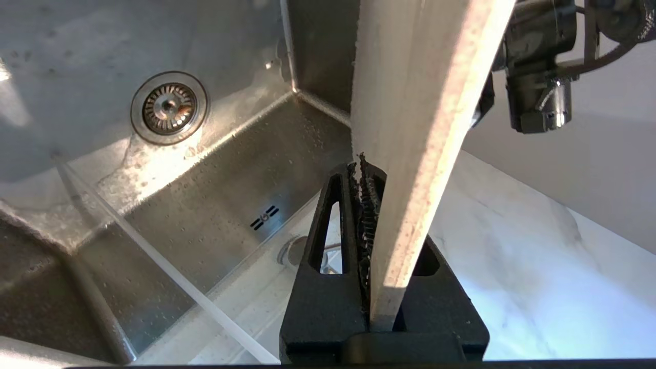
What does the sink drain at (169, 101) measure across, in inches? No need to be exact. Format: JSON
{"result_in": 4}
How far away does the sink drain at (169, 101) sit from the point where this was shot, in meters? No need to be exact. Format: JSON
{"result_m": 0.48}
